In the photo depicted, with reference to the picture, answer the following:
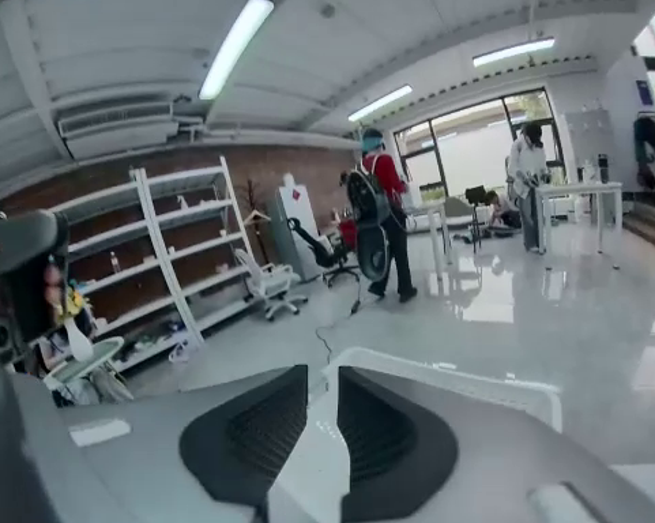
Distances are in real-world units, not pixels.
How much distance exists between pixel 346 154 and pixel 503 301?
15.706 feet

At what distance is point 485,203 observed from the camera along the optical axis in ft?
10.878

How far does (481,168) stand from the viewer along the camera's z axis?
3468mm

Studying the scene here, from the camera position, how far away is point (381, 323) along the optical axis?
1.592 metres

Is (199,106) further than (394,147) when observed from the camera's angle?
No

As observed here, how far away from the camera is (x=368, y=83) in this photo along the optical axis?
2505 millimetres

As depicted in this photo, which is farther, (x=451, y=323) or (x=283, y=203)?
(x=283, y=203)

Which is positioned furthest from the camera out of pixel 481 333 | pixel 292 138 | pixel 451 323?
pixel 292 138

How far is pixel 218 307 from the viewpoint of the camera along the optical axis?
9.020ft

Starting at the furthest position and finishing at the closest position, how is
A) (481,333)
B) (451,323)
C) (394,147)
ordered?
(394,147) → (451,323) → (481,333)

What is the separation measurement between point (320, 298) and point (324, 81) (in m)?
3.084

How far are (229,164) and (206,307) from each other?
2.204 m

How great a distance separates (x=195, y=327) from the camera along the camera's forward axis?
6.680ft

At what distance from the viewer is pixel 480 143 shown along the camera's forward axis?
129.62 inches

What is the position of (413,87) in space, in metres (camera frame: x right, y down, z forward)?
(1.549, -3.174, 2.954)

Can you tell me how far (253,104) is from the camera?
101.43 inches

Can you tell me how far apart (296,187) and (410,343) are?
2.718 metres

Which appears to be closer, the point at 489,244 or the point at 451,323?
the point at 451,323

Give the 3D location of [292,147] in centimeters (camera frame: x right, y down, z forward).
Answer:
(-70.0, -225.4, 377.1)

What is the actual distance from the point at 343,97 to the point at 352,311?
3280mm

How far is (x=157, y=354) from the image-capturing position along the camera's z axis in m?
1.942

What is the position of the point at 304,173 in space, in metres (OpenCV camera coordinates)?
(-0.466, -1.770, 3.965)

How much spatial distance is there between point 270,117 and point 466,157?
3.933 m
